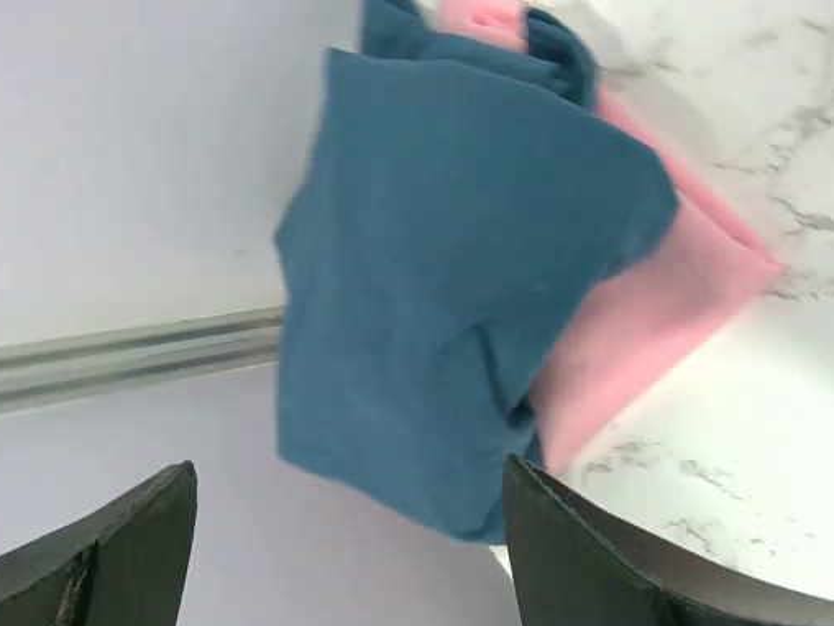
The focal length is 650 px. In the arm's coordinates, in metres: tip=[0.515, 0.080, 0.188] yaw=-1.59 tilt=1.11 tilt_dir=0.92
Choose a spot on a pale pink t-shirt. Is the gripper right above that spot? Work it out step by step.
Pale pink t-shirt: at (649, 316)
Where the gripper would land: (746, 368)
Gap right in the picture: about -0.033 m
Gap up in the picture: about 0.015 m
Picture right, in the arm's axes = (cos(yaw), sin(yaw)) = (cos(-1.59), sin(-1.59)) = (-0.019, -1.000)
Picture up, in the arm's axes = (-sin(yaw), cos(yaw)) = (1.000, -0.019)
Move = gap right * picture right + gap up * picture up = -0.033 * (-0.019, -1.000) + 0.015 * (1.000, -0.019) = (0.016, 0.033) m
Target = tip + move = (0.515, 0.080) + (0.016, 0.033) = (0.531, 0.113) m
Length of the move = sqrt(0.016^2 + 0.033^2) = 0.037 m
Lined up (within 0.02 m)? 0.037 >= 0.02, so no
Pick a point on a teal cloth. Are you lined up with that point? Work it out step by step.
Teal cloth: at (467, 201)
Where the gripper would land: (746, 368)
Gap right in the picture: about -0.072 m
Gap up in the picture: about 0.058 m
Picture right, in the arm's axes = (cos(yaw), sin(yaw)) = (cos(-1.59), sin(-1.59)) = (-0.019, -1.000)
Picture up, in the arm's axes = (-sin(yaw), cos(yaw)) = (1.000, -0.019)
Move = gap right * picture right + gap up * picture up = -0.072 * (-0.019, -1.000) + 0.058 * (1.000, -0.019) = (0.059, 0.071) m
Target = tip + move = (0.515, 0.080) + (0.059, 0.071) = (0.574, 0.151) m
Length of the move = sqrt(0.059^2 + 0.071^2) = 0.092 m
Lined up (within 0.02 m)? 0.092 >= 0.02, so no
